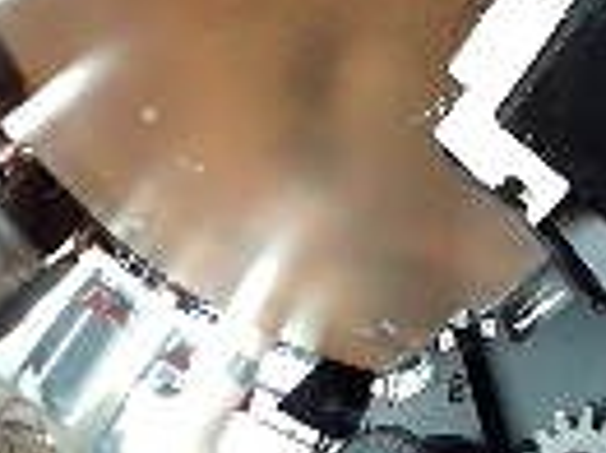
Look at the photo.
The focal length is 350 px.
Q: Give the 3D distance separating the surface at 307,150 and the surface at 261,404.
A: Approx. 4196 mm
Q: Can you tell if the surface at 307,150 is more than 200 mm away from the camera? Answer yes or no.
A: No
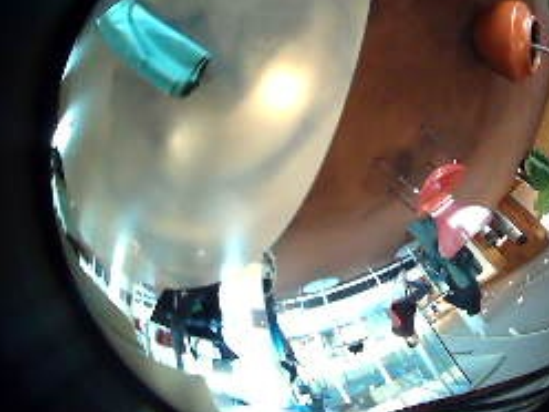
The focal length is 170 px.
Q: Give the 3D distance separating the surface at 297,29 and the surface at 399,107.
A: Approx. 1072 mm
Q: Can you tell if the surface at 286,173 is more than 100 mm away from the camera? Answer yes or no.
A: Yes
